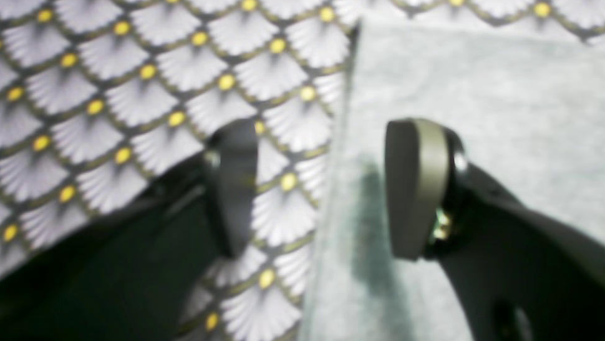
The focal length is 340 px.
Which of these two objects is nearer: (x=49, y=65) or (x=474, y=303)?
(x=474, y=303)

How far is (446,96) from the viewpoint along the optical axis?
14.4 centimetres

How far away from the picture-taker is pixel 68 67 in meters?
0.168

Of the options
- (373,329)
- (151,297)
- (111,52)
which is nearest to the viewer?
(151,297)

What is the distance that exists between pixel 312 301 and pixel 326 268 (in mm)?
14

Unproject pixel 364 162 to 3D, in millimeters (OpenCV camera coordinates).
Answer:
(27, -3, 144)

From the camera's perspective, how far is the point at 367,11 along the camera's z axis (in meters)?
0.154

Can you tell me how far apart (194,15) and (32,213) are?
0.115m

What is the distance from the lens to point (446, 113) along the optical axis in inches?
5.62

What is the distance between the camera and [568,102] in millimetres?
137

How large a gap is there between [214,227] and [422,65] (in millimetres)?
112

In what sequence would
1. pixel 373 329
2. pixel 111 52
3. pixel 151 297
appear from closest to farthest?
pixel 151 297, pixel 373 329, pixel 111 52

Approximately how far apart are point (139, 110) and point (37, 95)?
0.052 meters

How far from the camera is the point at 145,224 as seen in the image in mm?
70

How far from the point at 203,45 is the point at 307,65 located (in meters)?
0.051

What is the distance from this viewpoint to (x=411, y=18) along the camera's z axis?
0.151 meters

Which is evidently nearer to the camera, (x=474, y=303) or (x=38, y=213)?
(x=474, y=303)

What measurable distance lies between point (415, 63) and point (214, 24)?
9.6cm

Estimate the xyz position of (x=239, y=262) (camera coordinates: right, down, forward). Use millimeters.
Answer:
(-26, 38, 144)

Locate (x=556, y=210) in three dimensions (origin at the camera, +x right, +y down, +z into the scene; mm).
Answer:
(104, 16, 132)

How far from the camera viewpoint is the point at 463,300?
8.2 centimetres

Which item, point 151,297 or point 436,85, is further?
point 436,85

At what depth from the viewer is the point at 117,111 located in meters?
0.161
